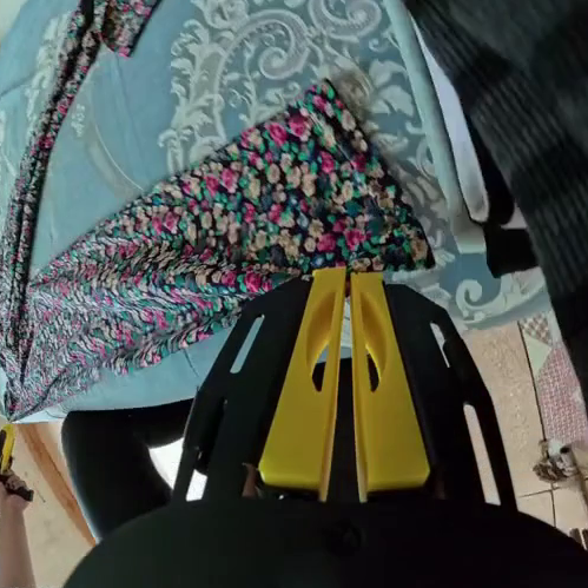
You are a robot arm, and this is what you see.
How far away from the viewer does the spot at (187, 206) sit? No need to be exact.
around 11 inches
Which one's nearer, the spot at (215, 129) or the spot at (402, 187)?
the spot at (402, 187)
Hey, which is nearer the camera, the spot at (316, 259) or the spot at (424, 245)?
the spot at (424, 245)
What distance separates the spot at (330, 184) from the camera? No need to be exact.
around 8 inches
